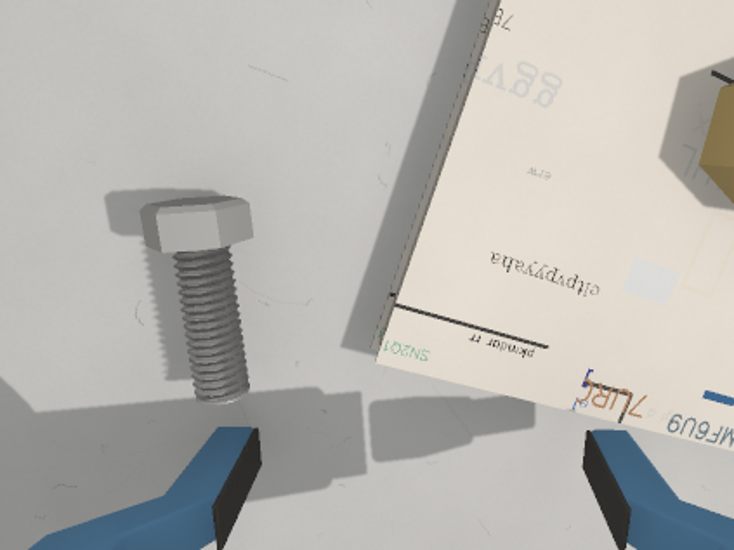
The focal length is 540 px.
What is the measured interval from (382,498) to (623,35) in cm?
13.2

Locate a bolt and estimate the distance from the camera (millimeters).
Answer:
(205, 287), 116 millimeters

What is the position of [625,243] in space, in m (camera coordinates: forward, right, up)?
(0.127, 0.065, 0.008)

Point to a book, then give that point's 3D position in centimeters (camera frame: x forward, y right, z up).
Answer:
[622,207], at (12.5, 6.2, 1.7)

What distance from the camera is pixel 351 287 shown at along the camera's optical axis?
133 mm

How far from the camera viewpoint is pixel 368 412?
142mm

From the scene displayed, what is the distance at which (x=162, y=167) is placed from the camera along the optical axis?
12.2 cm

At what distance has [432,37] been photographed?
0.121 m

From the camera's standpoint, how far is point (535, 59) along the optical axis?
0.375ft

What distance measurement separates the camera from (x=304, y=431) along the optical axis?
0.142 m

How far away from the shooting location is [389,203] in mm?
129

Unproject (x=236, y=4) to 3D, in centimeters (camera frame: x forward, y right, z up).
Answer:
(11.6, -2.7, 5.7)

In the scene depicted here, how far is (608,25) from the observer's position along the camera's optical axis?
114 mm
